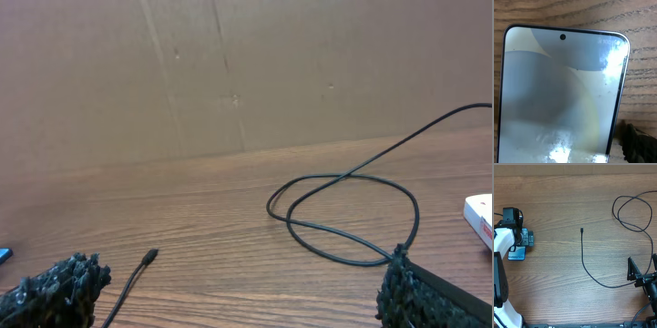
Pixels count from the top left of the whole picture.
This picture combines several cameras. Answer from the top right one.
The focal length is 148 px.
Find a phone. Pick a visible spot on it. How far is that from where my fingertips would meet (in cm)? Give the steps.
Where the fingertips would meet: at (554, 133), depth ≈ 9.5 cm
Phone: at (560, 90), depth ≈ 9.1 cm
Ahead = object depth - fingertip depth = 9.1 - 9.5 = -0.4 cm
Right of the fingertips ≈ 0.4 cm
Down from the fingertips ≈ -2.8 cm
Total distance = sqrt(ahead^2 + right^2 + down^2) = sqrt((-0.4)^2 + 0.4^2 + (-2.8)^2) = 2.9 cm
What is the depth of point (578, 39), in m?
0.09
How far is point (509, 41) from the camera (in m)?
0.09
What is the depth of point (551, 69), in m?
0.09
